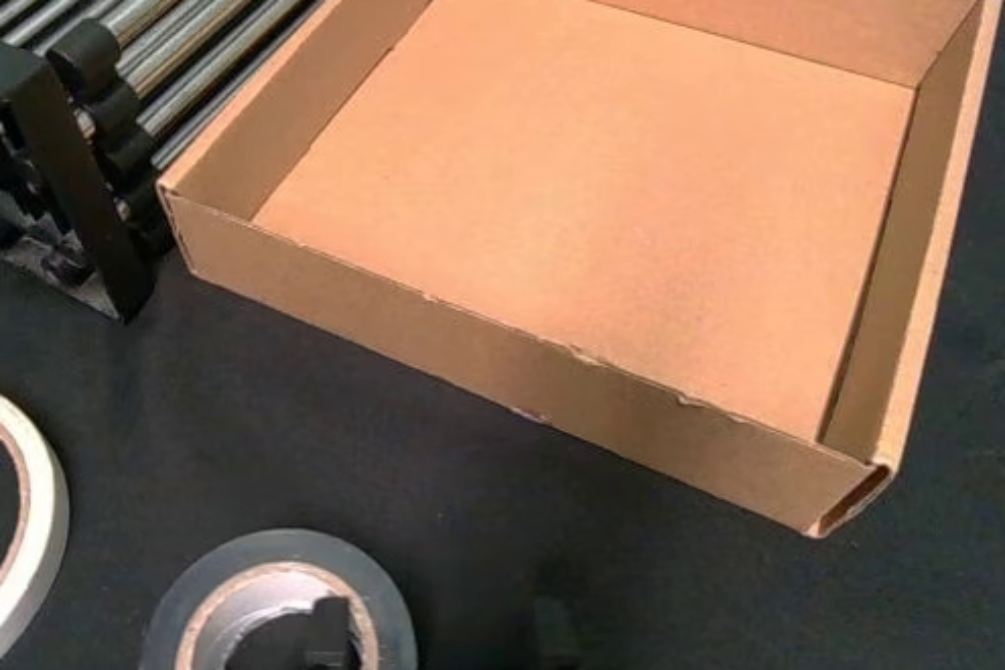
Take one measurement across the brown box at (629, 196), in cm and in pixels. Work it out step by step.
Real size ≈ 20.2 cm
Endpoints: (233, 100), (943, 273)
Apparent size = √((943 - 233)² + (273 - 100)²) = 731 px
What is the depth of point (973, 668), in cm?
18.6
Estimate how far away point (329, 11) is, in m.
0.266
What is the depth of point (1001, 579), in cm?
19.7
